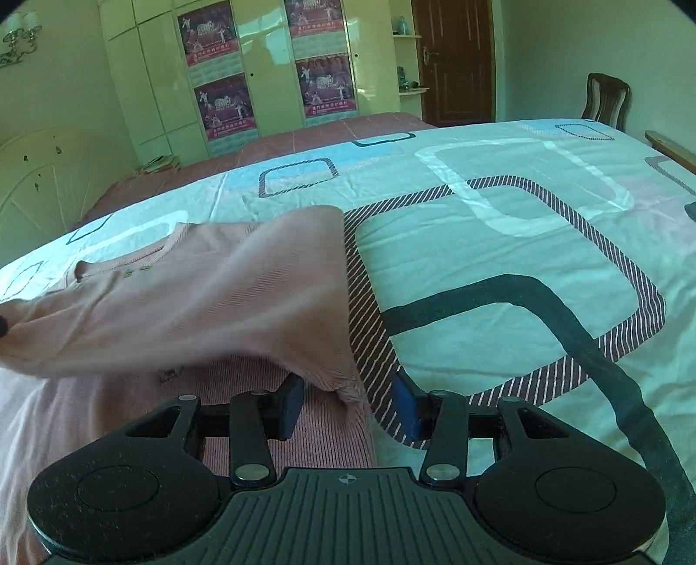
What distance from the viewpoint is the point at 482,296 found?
212 millimetres

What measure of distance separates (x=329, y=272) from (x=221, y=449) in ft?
0.368

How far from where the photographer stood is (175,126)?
194.9 centimetres

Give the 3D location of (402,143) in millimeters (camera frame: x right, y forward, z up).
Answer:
(86, 465, 247)

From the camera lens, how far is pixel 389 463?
0.136 meters

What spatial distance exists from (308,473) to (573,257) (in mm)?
264

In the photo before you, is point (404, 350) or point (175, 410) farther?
point (404, 350)

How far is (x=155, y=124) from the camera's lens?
188.7 centimetres

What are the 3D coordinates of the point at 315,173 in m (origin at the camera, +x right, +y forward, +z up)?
(-0.044, 0.416, 0.172)

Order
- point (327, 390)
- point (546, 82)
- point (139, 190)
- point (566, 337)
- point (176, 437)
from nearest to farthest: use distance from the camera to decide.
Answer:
1. point (176, 437)
2. point (327, 390)
3. point (566, 337)
4. point (139, 190)
5. point (546, 82)

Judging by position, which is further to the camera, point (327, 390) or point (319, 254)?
point (319, 254)

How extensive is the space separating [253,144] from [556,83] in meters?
2.401

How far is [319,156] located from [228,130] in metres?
2.083

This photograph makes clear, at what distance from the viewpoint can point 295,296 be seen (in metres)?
0.173

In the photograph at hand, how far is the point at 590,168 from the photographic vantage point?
0.338m

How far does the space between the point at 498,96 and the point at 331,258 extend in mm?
3472

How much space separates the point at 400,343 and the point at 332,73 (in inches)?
95.27

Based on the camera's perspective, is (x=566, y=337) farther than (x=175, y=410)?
Yes

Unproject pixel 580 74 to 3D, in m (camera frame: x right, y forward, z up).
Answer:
(1.724, 1.489, 1.674)

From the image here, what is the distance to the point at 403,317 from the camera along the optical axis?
0.692 ft

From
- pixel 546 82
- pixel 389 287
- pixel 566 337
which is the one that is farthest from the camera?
pixel 546 82

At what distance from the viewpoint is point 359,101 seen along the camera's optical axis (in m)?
2.114

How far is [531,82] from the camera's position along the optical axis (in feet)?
6.811
